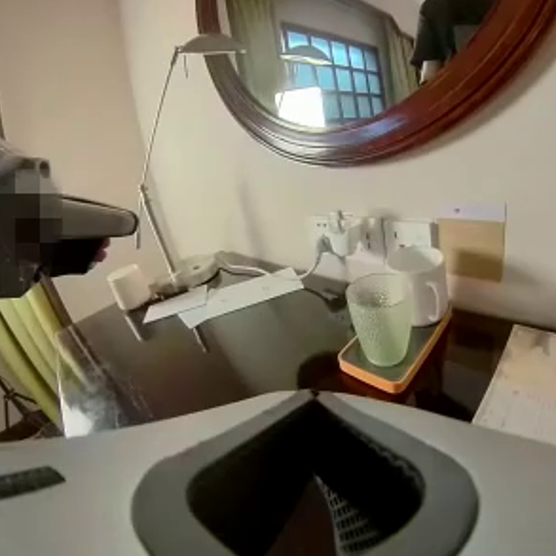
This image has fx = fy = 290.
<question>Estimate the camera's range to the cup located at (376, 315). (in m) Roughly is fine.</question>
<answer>roughly 0.31 metres</answer>
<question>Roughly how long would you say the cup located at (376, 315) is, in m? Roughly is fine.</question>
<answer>roughly 0.11 metres</answer>
